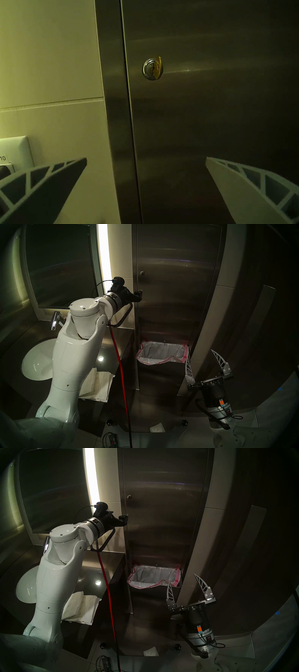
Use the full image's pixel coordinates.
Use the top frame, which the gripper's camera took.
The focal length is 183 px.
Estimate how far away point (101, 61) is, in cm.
18.1
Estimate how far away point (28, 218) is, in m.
0.064
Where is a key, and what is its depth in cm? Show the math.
Position in the image: (157, 68)
Opposite edges: (157, 56), (157, 79)
Apparent span = 79 - 56 = 23 px
Actual span ~ 2.4 cm
Distance from the camera = focal length * actual span / apparent span = 183 * 2.4 / 23 = 19.1 cm
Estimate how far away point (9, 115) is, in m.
0.176
